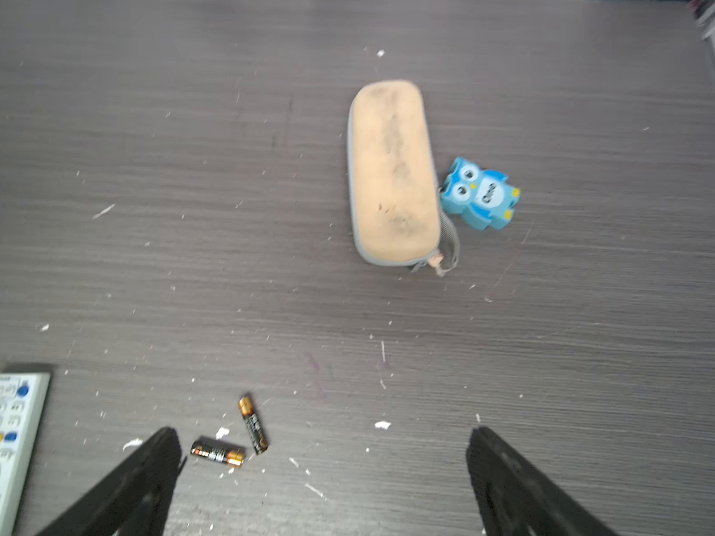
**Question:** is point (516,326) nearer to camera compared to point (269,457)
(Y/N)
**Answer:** N

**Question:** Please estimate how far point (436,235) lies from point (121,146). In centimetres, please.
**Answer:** 34.7 centimeters

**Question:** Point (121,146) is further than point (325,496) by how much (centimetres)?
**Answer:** 6.9 centimeters

